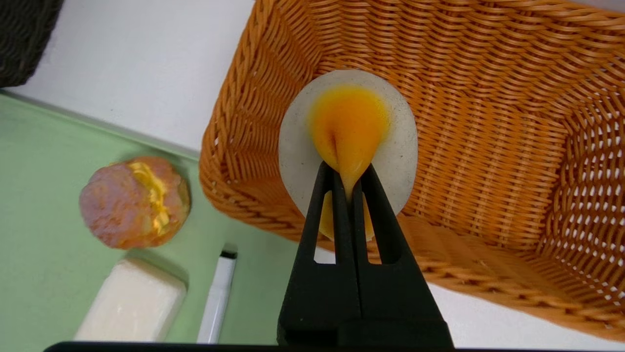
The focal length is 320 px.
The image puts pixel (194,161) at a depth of 0.288 meters.
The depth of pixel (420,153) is 0.270 meters.
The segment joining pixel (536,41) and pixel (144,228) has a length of 0.314 meters.
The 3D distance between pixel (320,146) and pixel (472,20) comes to 0.188 meters.
